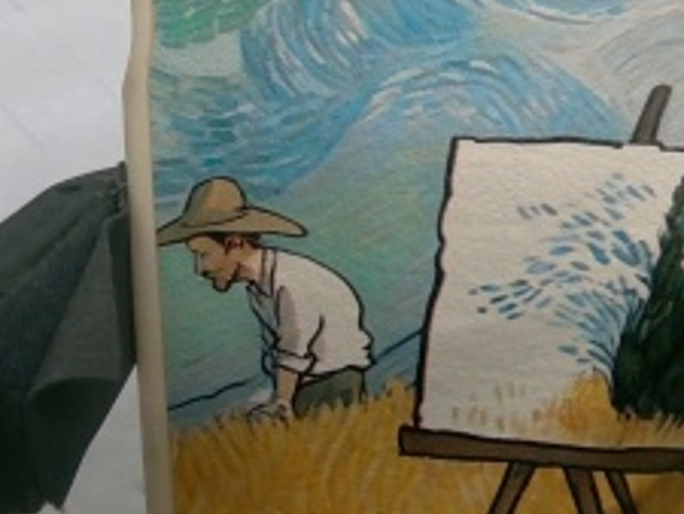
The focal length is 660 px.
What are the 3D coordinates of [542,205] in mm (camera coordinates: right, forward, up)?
(24, 77, 6)

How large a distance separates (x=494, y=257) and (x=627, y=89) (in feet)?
0.085

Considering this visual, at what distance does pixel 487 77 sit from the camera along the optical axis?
3.00 inches

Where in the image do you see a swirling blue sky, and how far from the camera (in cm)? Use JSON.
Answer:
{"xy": [424, 253], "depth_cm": 7.8}

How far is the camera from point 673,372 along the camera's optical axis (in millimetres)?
78

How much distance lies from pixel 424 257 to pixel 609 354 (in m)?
0.026

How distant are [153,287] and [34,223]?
0.047 ft

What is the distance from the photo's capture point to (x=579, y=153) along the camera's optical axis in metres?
0.077

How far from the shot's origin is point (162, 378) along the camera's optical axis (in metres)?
0.081

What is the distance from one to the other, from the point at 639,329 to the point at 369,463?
37 millimetres

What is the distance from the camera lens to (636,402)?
79 millimetres

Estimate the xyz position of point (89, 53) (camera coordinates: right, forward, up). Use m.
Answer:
(-0.087, 0.237, 0.071)

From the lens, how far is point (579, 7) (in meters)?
0.075

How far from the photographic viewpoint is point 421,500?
0.081 m

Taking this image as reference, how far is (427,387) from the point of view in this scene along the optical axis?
0.261 ft
